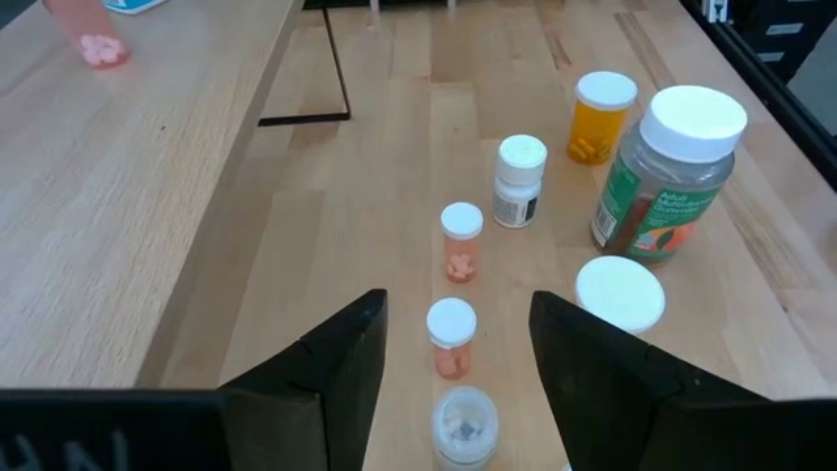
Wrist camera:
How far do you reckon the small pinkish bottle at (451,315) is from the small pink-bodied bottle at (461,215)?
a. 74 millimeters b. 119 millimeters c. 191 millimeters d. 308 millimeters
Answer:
a. 74 millimeters
